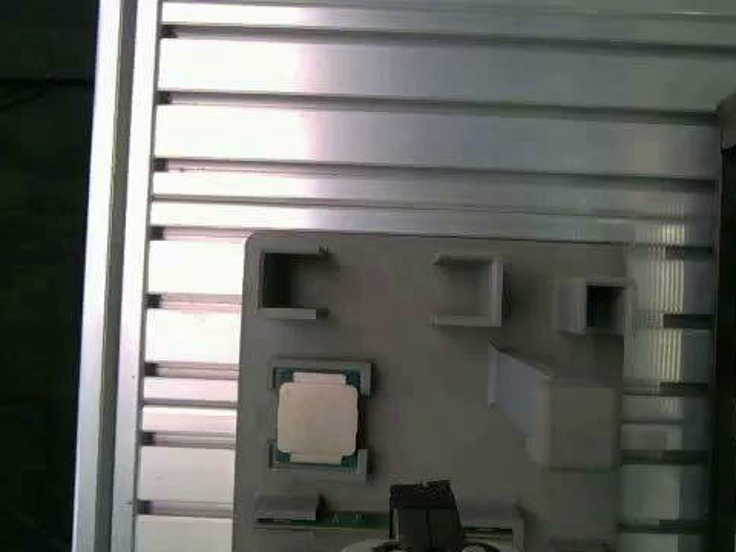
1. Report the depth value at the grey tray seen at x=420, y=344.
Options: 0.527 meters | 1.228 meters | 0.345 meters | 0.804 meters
0.345 meters
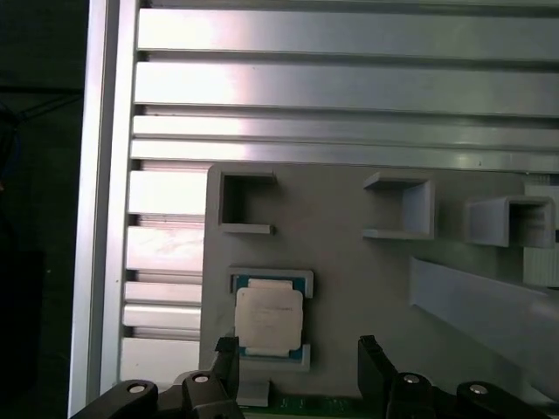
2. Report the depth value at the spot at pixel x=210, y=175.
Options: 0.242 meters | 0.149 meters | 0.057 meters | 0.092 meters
0.242 meters
